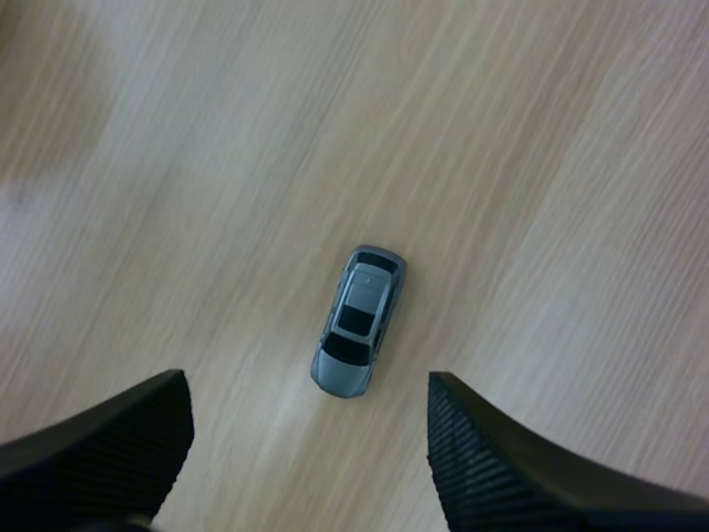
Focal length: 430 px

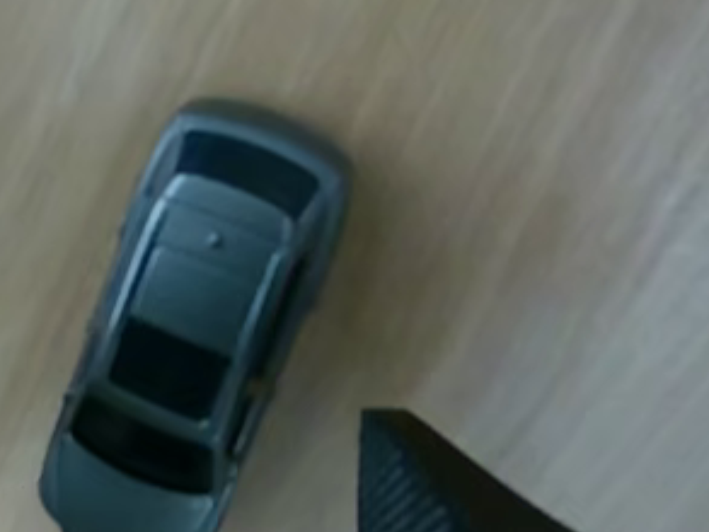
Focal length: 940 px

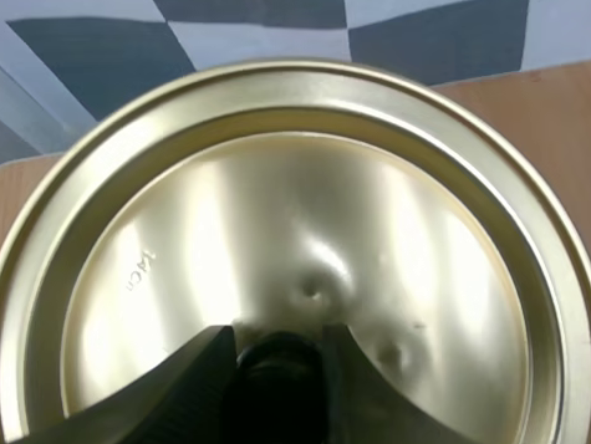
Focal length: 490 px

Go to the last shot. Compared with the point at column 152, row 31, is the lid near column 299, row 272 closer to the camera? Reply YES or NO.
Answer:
YES.
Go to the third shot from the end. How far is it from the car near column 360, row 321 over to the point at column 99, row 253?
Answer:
~13.2 cm.
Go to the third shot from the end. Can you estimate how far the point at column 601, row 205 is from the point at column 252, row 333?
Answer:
~17.3 cm.
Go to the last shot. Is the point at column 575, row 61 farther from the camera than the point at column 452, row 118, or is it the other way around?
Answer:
The point at column 575, row 61.
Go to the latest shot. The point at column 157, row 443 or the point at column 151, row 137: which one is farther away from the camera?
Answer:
The point at column 151, row 137.
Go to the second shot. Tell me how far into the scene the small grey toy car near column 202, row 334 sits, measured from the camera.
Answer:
~11.6 cm.
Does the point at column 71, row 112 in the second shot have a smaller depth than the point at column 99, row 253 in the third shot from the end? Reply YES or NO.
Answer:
YES.
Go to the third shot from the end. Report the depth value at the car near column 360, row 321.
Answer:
~18.1 cm.
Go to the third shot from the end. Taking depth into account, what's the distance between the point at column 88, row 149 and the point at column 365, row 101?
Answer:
~13.4 cm.
